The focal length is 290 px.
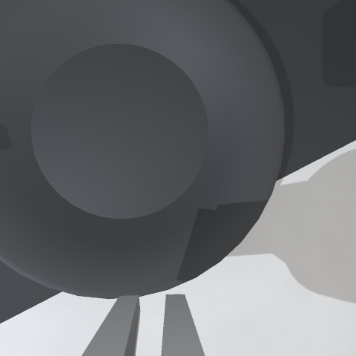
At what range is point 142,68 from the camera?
16.5 cm

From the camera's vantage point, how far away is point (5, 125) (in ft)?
0.510

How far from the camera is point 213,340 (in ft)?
0.574

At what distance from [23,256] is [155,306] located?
0.256 feet

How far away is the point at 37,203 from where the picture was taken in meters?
0.157

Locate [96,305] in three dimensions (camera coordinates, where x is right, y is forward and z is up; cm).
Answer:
(-4.7, 17.0, -7.4)

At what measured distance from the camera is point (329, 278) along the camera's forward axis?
0.590 ft

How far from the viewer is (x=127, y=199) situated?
0.166 metres

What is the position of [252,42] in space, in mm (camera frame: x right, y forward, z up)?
(39, 152, 72)

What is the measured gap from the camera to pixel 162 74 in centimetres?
16.6

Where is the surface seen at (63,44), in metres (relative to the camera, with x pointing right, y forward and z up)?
(-0.062, 0.159, 0.073)

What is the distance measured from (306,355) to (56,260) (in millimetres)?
161

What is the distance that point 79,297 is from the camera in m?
0.169

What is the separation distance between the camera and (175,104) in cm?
16.7
